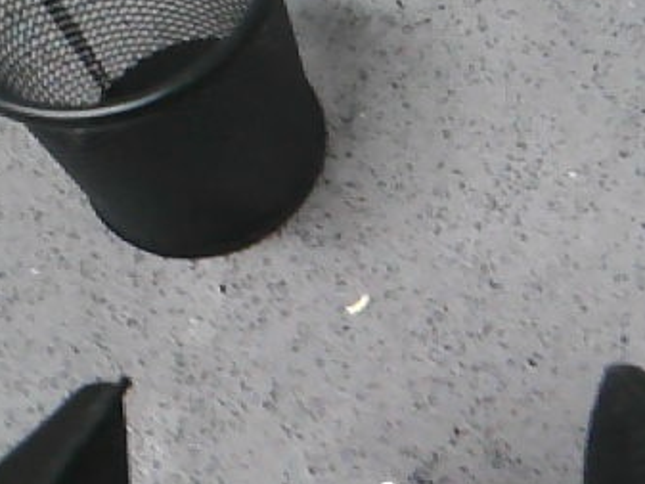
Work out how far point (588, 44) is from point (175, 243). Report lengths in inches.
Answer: 5.9 inches
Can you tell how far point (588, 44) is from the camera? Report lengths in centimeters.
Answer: 30.8 centimeters
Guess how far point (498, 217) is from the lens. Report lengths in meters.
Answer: 0.288 meters
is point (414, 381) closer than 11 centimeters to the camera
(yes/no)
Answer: No
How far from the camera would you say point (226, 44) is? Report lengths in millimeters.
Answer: 211 millimeters
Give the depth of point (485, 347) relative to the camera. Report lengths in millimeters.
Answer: 274 millimeters
